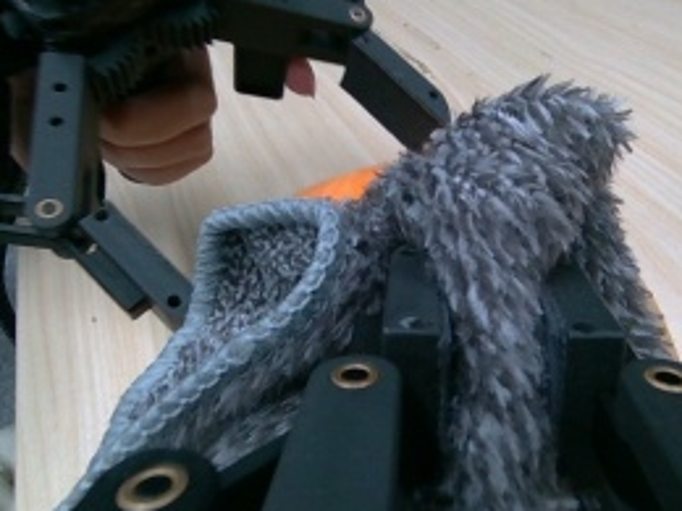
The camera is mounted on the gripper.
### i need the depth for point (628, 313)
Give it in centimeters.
~9.0 centimeters

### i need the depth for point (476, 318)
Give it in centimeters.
~7.7 centimeters

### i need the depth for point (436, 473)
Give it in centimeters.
~7.5 centimeters

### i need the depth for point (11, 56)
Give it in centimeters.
~17.1 centimeters

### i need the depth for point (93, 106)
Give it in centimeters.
~16.7 centimeters

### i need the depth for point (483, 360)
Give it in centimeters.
~7.5 centimeters

